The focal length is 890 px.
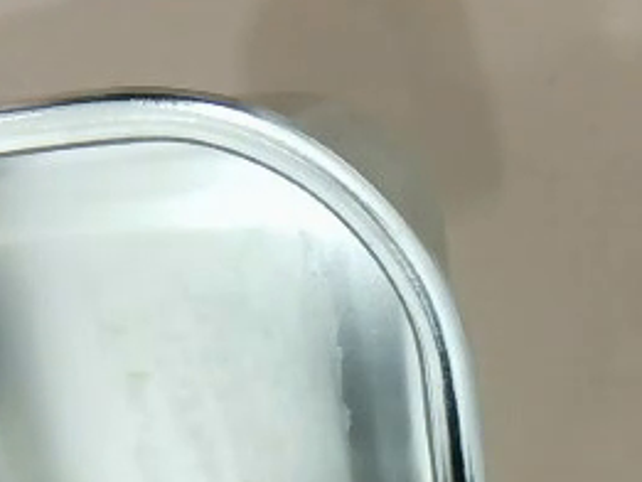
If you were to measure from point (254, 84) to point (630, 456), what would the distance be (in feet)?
0.709

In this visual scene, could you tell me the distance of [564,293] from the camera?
0.340 meters

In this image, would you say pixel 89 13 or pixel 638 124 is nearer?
pixel 638 124

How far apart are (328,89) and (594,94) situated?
0.102 m

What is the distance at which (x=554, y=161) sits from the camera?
1.077 feet

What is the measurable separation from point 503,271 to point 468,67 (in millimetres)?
80

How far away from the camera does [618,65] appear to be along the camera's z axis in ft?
1.022

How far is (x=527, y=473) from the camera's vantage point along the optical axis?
364 millimetres

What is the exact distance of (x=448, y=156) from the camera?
341 mm

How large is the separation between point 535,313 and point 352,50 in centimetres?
12.5

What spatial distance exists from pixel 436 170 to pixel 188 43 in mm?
115

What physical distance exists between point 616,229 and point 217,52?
0.172m

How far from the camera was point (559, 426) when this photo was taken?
0.354 metres

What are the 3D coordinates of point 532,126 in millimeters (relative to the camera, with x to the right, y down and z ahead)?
(78, -44, 328)

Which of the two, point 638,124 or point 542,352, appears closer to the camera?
point 638,124

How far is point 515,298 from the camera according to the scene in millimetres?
346

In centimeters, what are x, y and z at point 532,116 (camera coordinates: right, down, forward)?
(7.7, -4.7, 32.7)

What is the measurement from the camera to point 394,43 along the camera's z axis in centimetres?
33.6

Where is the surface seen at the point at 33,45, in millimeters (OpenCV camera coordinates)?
(-130, -89, 384)

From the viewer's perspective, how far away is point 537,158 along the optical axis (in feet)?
1.084
